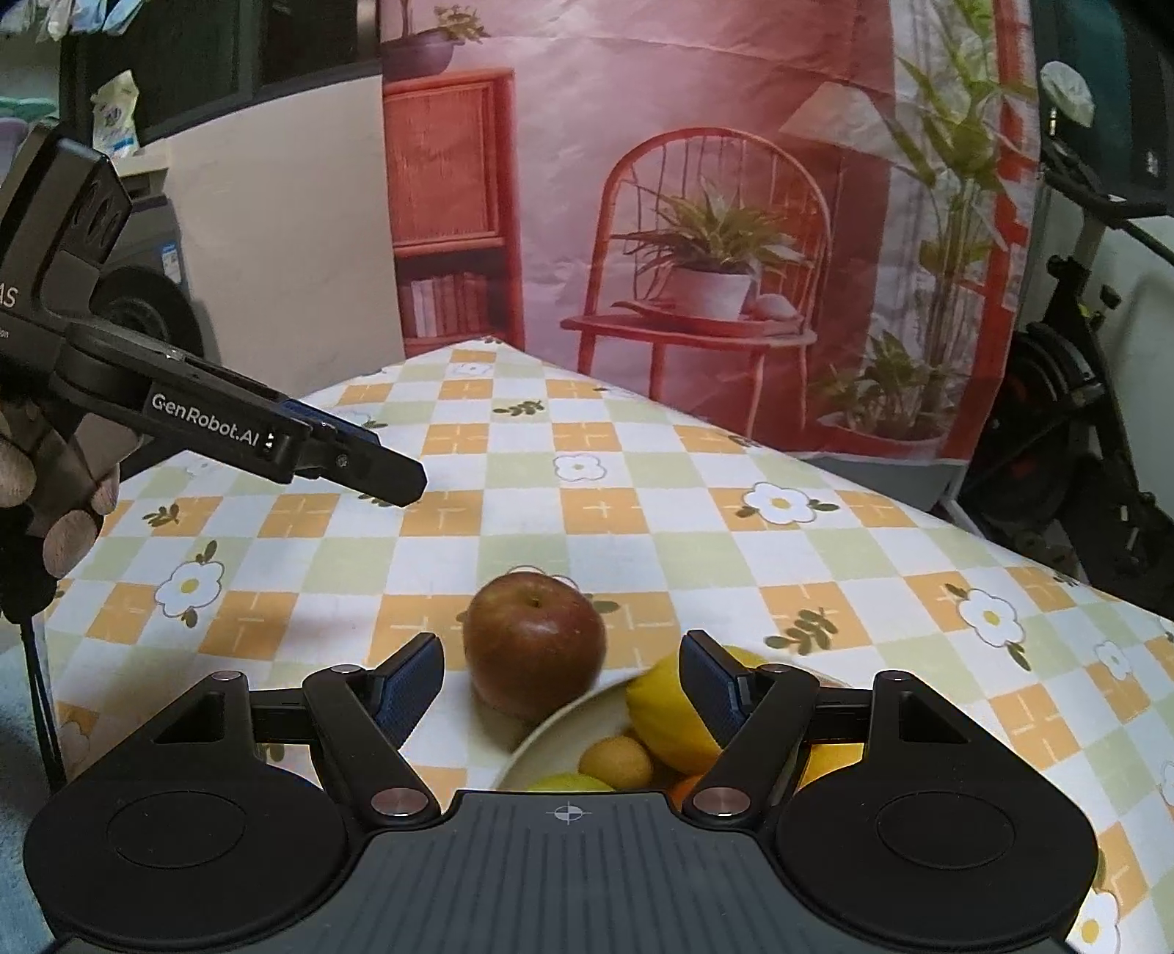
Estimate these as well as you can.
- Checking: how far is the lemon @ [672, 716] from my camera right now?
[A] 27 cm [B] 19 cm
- [B]
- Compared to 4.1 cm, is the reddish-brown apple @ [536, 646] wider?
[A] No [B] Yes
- [B]
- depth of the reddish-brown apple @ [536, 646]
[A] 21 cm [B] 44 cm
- [A]
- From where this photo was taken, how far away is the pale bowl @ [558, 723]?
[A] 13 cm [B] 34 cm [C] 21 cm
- [C]
